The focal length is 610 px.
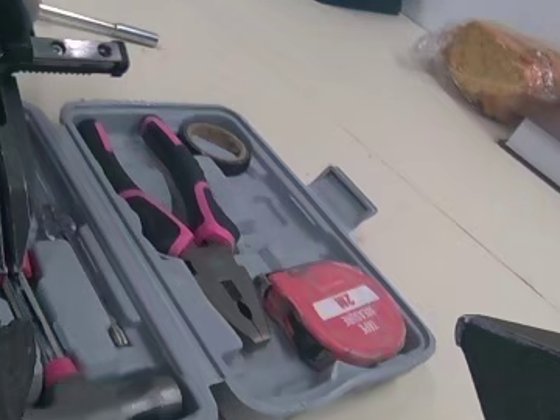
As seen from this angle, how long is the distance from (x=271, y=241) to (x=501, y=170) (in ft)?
1.190

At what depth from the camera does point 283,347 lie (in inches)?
10.62

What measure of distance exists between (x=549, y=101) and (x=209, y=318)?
53.9cm

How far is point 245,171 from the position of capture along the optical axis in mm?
370

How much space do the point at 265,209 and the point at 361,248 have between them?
0.071 metres

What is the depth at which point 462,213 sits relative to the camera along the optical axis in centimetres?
49.8

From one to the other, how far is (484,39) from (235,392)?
590 millimetres

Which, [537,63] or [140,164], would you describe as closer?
[140,164]

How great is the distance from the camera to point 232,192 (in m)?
0.346

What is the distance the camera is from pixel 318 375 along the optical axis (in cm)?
26.7

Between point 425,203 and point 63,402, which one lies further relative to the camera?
point 425,203

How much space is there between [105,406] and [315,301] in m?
0.117

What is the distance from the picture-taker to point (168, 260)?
266 mm

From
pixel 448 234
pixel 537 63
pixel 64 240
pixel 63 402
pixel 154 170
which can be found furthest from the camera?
pixel 537 63

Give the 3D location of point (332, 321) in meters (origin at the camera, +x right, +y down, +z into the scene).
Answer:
(0.023, 0.051, 0.281)

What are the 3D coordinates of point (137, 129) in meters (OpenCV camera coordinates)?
(-0.082, -0.046, 0.351)

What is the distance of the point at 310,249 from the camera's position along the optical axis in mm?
336

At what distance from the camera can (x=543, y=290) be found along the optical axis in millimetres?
458

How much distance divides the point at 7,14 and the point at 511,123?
0.605 metres

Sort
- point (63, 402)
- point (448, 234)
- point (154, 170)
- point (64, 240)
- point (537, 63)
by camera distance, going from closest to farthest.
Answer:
point (63, 402), point (64, 240), point (154, 170), point (448, 234), point (537, 63)

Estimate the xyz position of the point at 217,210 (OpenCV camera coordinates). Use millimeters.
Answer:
(-33, 1, 311)

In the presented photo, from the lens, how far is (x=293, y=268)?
305 mm
